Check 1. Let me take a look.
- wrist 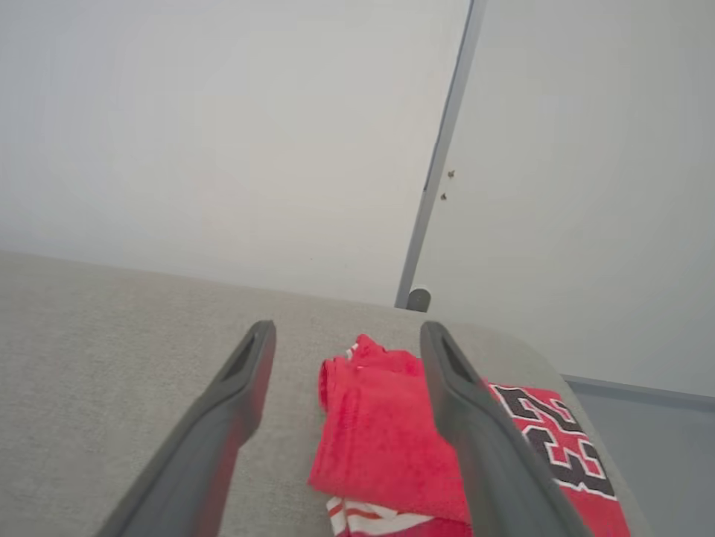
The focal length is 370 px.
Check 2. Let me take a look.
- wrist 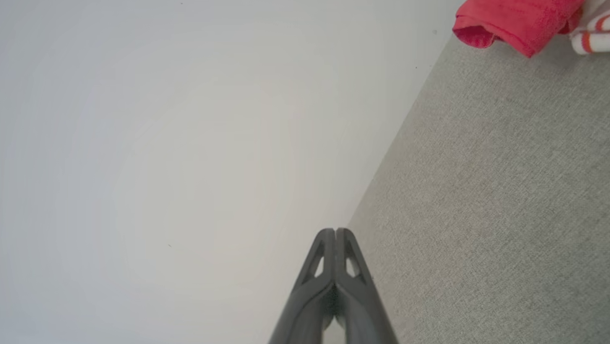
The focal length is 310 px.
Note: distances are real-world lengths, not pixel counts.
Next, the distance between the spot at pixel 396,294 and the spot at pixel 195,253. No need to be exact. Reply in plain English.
The direct distance between the spot at pixel 396,294 and the spot at pixel 195,253 works out to 523 mm.
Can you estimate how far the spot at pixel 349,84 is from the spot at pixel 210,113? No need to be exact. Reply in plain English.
The 3D distance between the spot at pixel 210,113 and the spot at pixel 349,84 comes to 258 mm.
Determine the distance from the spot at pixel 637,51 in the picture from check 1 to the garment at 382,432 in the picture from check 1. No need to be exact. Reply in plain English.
The straight-line distance between the spot at pixel 637,51 in the picture from check 1 and the garment at 382,432 in the picture from check 1 is 677 mm.
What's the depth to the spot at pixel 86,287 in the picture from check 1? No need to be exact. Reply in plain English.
As far as I can tell, the spot at pixel 86,287 in the picture from check 1 is 377 mm from the camera.
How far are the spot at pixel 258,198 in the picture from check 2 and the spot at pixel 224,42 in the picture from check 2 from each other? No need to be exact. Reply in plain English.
The spot at pixel 258,198 in the picture from check 2 and the spot at pixel 224,42 in the picture from check 2 are 289 mm apart.
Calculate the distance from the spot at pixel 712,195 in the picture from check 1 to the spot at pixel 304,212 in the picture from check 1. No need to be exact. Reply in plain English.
Measured point to point, the spot at pixel 712,195 in the picture from check 1 and the spot at pixel 304,212 in the picture from check 1 are 724 mm apart.
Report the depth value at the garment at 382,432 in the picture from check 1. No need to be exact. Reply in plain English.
Seen from the camera, the garment at 382,432 in the picture from check 1 lies at a depth of 241 mm.
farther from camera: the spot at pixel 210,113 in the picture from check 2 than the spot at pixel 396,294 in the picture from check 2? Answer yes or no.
yes
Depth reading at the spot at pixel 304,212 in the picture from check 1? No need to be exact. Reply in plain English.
The spot at pixel 304,212 in the picture from check 1 is at a depth of 577 mm.
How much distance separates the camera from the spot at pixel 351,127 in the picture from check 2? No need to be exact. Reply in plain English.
From the lens, the spot at pixel 351,127 in the picture from check 2 is about 606 mm away.
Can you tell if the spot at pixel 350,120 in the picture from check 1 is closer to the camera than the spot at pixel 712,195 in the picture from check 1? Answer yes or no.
yes
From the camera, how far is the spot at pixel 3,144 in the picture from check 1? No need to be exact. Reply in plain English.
The z-distance from the camera to the spot at pixel 3,144 in the picture from check 1 is 514 mm.
